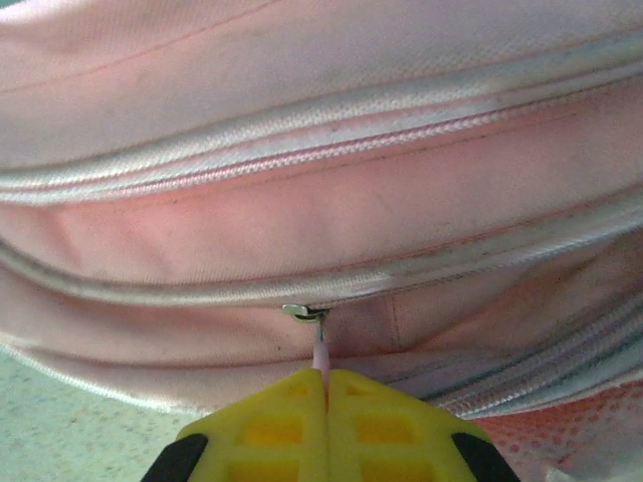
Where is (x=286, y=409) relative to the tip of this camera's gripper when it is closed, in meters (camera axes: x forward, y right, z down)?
(-0.021, -0.008, -0.004)

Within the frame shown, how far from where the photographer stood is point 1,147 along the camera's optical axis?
123mm

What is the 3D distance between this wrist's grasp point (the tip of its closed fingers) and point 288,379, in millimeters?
14

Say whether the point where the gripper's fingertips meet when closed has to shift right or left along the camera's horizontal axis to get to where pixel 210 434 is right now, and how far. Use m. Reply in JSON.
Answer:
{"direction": "left", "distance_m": 0.020}

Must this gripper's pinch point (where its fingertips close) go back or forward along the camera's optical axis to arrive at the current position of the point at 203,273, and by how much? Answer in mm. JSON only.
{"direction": "forward", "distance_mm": 23}

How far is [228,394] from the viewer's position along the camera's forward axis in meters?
0.122

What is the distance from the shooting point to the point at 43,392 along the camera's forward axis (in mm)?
250

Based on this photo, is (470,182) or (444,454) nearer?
(444,454)

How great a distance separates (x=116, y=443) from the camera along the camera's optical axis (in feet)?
0.751

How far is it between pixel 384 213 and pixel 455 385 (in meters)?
0.051

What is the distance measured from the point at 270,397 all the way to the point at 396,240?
0.049m

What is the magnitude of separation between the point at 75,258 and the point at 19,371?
0.195 metres

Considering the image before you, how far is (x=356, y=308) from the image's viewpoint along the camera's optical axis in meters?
0.112

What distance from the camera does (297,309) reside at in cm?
11.2

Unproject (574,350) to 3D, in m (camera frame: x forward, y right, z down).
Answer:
(0.100, 0.065, 0.027)

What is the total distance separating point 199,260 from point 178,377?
0.041m

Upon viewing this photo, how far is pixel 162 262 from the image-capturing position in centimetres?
11.9

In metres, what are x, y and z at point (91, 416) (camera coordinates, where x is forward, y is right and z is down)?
(0.236, -0.140, 0.104)

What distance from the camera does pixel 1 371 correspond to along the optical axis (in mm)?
264

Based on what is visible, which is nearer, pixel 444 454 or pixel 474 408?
pixel 444 454

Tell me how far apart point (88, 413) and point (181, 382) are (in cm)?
15.8

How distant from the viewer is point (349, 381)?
0.083 metres

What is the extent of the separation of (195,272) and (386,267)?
0.184 feet

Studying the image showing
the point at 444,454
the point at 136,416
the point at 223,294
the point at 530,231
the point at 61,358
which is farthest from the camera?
the point at 136,416

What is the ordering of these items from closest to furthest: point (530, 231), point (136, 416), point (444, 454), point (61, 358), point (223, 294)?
point (444, 454) → point (530, 231) → point (223, 294) → point (61, 358) → point (136, 416)

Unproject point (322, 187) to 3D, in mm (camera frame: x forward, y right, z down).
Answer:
(103, 0, -15)

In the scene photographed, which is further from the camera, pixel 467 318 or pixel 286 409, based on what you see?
pixel 467 318
